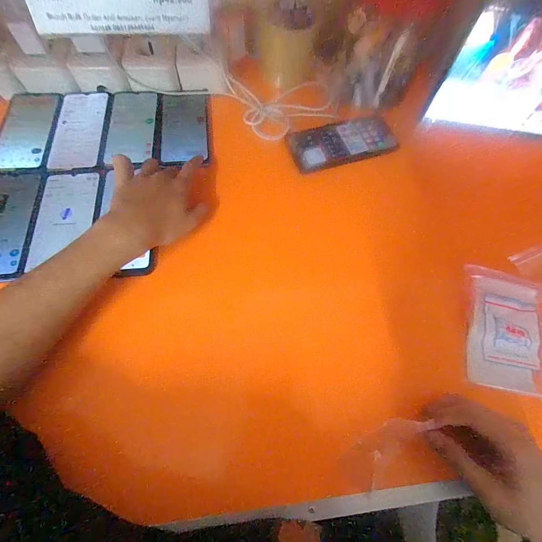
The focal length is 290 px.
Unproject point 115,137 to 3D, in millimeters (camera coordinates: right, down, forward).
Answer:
(-233, -201, 434)

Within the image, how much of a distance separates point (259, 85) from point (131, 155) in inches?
10.48

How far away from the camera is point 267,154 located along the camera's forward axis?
44.6 centimetres

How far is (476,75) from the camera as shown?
0.43 metres

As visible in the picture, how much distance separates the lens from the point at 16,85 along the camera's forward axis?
455mm

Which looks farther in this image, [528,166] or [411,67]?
[528,166]

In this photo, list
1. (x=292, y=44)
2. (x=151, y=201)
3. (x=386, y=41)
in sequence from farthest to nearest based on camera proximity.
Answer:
(x=292, y=44), (x=386, y=41), (x=151, y=201)

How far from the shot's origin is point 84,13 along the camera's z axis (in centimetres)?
13.4

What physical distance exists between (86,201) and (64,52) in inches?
9.84

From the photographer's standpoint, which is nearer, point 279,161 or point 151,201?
point 151,201

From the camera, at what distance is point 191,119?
45.8cm

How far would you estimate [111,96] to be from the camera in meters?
0.47

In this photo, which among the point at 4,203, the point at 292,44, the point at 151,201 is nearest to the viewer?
the point at 151,201

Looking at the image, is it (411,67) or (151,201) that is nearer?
(151,201)

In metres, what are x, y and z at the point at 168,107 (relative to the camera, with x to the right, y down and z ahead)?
(-0.164, -0.264, 0.465)

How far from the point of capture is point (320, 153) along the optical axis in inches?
17.39

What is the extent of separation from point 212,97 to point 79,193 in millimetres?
257

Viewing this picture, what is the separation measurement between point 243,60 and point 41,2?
460mm

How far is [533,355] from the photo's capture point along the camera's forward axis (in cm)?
32.3

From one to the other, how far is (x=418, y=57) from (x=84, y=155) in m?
0.51

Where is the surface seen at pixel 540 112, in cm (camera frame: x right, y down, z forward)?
(42.2, -24.8, 45.2)

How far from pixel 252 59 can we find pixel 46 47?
0.32 metres

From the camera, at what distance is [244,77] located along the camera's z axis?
520 mm
